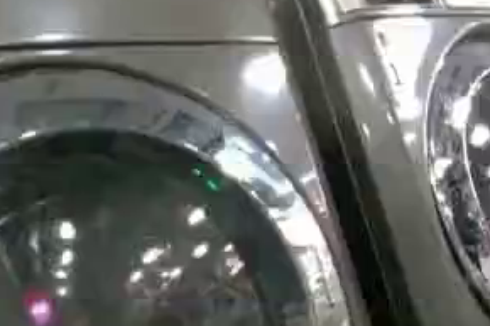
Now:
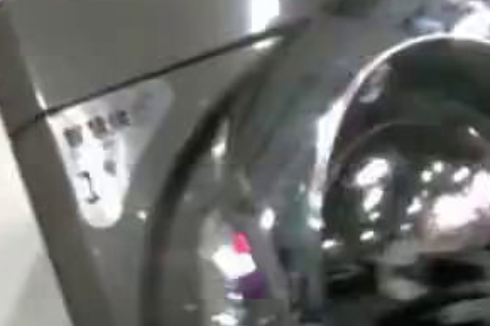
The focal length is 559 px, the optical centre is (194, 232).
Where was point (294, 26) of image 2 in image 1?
[8, 49]
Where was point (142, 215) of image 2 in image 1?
out of view
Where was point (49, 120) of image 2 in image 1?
out of view
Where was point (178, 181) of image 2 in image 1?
out of view
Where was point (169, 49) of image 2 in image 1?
out of view
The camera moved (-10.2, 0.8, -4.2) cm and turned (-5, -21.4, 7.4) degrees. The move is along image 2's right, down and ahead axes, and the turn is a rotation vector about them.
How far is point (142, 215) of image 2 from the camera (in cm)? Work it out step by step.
In image 1: out of view, so can't triangulate
Estimated depth ~ 51.8 cm
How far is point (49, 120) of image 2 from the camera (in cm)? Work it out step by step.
In image 1: out of view, so can't triangulate
Estimated depth ~ 52.7 cm
